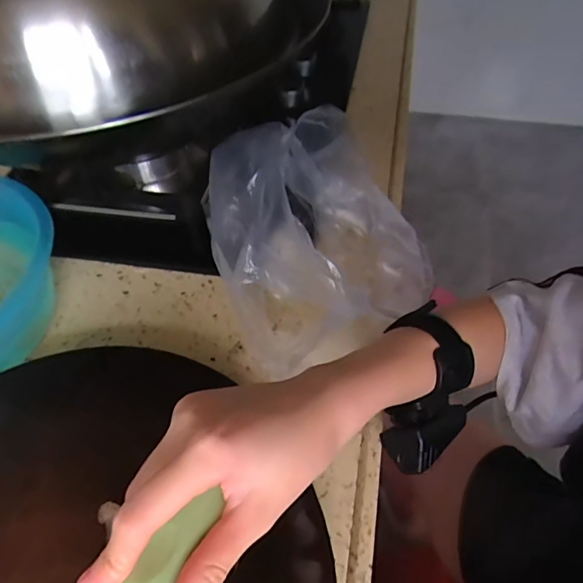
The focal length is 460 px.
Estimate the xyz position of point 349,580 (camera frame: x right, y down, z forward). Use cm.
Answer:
(3.7, 18.6, 29.7)

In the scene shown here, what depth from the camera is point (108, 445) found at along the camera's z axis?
1.050 ft

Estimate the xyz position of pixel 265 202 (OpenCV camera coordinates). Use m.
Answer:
(-0.018, -0.062, 0.321)

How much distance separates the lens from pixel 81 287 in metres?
0.473

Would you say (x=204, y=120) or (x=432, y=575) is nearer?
(x=204, y=120)

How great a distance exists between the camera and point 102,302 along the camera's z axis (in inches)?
18.13

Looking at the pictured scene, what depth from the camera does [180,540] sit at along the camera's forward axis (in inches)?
7.63

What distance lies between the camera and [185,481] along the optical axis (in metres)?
0.179

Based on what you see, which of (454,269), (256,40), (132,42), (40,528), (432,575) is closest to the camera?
(40,528)

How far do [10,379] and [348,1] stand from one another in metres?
1.033

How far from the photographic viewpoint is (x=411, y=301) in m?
0.382

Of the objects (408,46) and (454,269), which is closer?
(408,46)

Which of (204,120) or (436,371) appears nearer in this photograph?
(436,371)

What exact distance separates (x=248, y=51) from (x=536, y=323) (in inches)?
13.53

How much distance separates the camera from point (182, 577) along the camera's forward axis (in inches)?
7.12

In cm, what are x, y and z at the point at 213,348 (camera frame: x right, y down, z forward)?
(-7.1, 5.2, 41.7)

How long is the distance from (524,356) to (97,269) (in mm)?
410

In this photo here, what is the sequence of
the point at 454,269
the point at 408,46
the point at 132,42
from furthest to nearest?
the point at 454,269, the point at 408,46, the point at 132,42

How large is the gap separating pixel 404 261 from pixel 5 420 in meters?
0.332

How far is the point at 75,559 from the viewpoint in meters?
0.268

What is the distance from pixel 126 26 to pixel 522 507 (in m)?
0.632

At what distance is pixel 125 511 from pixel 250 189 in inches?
8.97

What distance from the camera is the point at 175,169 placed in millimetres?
590
